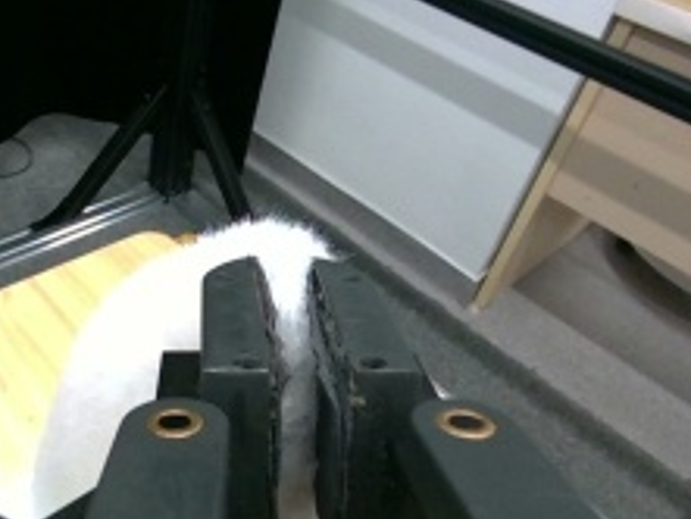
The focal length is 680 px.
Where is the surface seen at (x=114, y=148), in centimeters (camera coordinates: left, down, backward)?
(50.9, -24.6, -144.3)

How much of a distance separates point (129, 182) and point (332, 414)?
1.737 meters

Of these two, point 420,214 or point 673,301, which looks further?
point 673,301

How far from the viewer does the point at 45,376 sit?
0.476 metres

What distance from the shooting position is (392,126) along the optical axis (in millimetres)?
1547

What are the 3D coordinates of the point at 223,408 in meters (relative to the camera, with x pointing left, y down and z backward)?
(0.014, 0.017, -0.078)

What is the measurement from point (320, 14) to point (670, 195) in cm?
78.9

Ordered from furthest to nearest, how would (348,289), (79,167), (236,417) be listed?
(79,167) > (348,289) > (236,417)

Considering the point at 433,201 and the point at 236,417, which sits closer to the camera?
the point at 236,417

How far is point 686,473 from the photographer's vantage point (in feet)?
4.579

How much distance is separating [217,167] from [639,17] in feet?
2.656

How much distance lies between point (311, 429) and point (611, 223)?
53.70 inches

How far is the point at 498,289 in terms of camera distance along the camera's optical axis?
5.298 feet

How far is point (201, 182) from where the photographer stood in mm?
1766

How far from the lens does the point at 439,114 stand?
1460 millimetres

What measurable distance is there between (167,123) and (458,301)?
2.548 ft

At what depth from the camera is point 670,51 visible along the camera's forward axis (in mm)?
1164

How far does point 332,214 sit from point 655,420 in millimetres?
825

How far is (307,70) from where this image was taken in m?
1.620

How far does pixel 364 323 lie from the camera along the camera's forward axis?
9.0 centimetres

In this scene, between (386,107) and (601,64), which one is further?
(386,107)

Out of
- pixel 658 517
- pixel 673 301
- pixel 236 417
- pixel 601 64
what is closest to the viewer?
pixel 236 417

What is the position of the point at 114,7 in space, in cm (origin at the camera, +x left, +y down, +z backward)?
(52.8, -57.9, -149.8)
